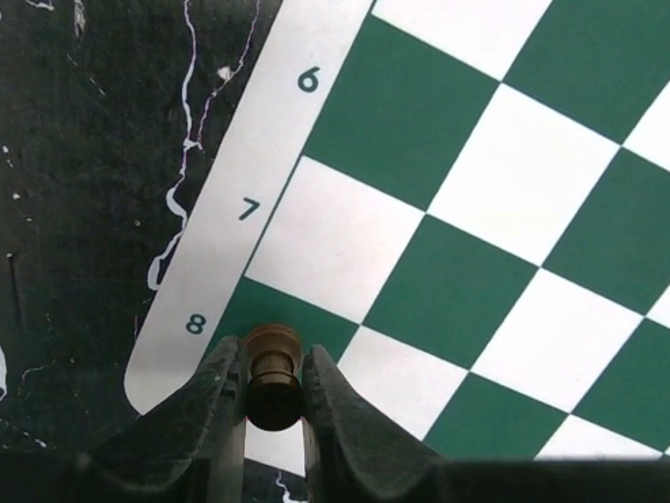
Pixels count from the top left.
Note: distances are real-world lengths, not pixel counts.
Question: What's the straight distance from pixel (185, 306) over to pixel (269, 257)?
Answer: 1.1 in.

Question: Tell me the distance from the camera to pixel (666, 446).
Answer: 7.6 in.

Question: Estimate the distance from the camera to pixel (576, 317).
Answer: 6.9 in.

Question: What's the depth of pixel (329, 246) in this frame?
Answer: 6.3 in.

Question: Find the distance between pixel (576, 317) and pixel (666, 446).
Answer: 2.4 in.

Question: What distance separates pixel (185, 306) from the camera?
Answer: 6.4 in.

